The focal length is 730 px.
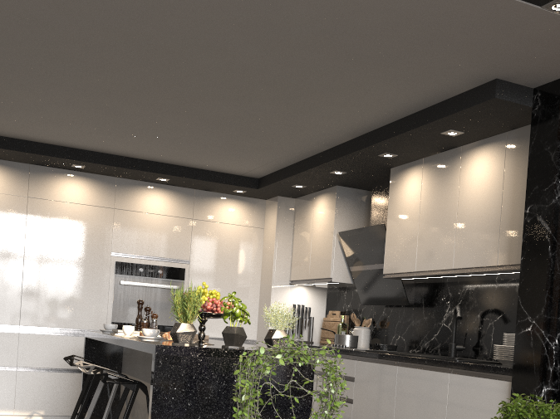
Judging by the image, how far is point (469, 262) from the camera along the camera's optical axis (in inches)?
180

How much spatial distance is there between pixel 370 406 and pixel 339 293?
203cm

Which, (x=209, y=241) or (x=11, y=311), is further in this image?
(x=209, y=241)

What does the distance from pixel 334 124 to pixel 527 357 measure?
206 cm

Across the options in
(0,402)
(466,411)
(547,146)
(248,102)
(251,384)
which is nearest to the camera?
(251,384)

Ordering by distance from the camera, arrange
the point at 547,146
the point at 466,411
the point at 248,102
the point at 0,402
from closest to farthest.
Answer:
the point at 547,146, the point at 466,411, the point at 248,102, the point at 0,402

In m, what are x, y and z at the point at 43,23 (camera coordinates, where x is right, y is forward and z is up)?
(-1.12, 3.71, 0.86)

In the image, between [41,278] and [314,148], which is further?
[41,278]

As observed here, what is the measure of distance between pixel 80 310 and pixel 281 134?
2.60 metres

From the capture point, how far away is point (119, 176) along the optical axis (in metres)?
6.79

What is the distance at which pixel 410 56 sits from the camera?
12.2 ft

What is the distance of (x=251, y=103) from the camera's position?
4.67 meters

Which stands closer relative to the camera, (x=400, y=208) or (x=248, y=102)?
(x=248, y=102)

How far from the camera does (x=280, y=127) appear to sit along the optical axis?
5.14 meters

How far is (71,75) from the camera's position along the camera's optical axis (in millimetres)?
4440

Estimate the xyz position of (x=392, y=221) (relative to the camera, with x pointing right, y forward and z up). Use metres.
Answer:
(0.84, 5.49, -0.09)

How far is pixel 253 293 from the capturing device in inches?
284

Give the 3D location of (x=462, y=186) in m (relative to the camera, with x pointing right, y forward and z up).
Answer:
(1.18, 4.77, 0.15)

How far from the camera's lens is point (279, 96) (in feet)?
14.7

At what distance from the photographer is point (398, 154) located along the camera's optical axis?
5.21 m

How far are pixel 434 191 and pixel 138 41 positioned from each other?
7.37ft

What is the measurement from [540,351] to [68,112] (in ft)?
11.4

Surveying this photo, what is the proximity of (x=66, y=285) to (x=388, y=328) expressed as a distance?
2869 mm
